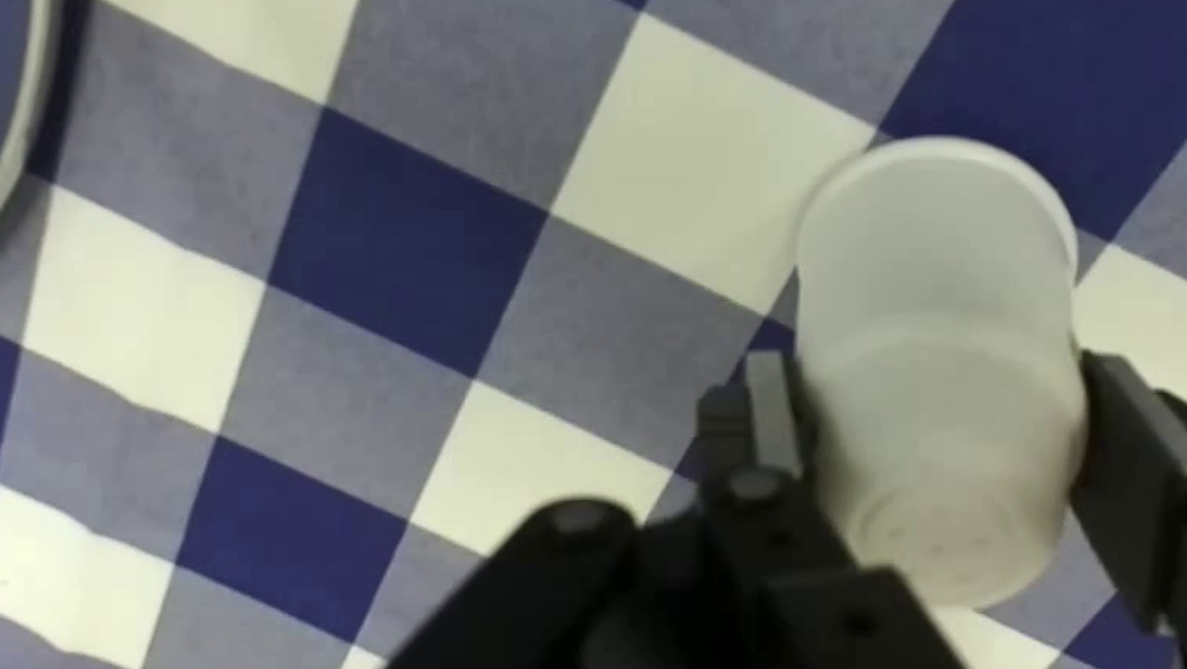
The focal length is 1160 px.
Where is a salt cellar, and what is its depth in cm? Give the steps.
Location: (938, 346)
Endpoints: (803, 383), (1078, 366)
Size in the image = √((1078 - 803)² + (383 - 366)²) = 276 px
Actual size ≈ 3.7 cm
Depth = focal length · actual size / size in the image = 1160 · 3.7 / 276 = 15.6 cm
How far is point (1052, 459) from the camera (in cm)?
14.9
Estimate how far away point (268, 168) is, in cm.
21.5
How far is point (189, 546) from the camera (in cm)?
26.2
